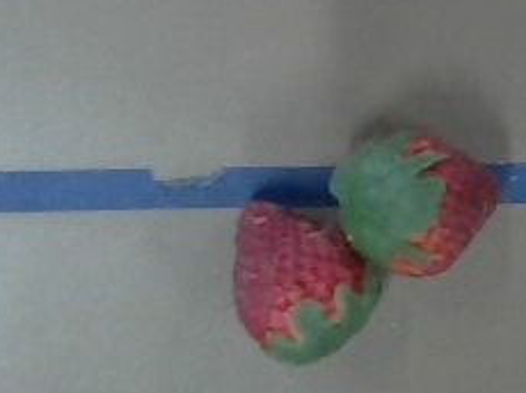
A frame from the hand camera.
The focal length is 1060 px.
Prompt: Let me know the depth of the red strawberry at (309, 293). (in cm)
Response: About 22.0 centimeters.

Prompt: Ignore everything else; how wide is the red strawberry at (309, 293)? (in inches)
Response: About 1.2 inches.

